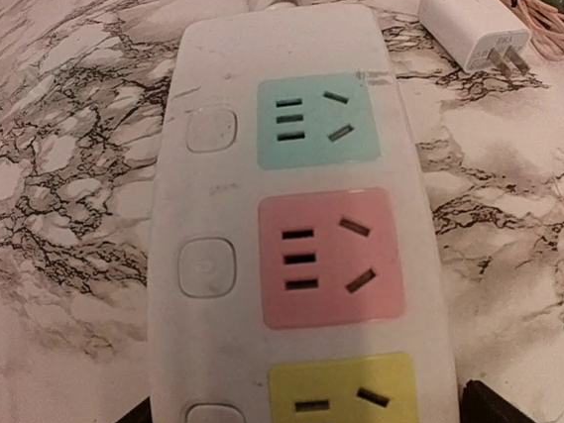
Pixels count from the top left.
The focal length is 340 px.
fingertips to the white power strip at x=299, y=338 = 35 mm
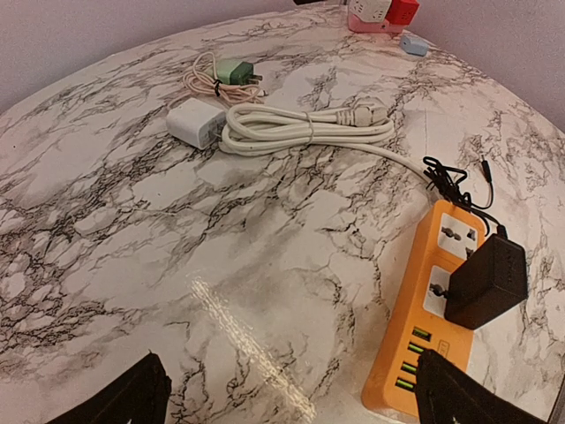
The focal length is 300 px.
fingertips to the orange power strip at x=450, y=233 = 160 mm
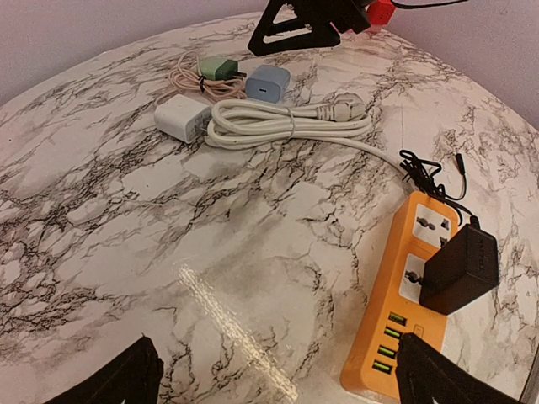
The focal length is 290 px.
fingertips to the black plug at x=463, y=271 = 104 mm
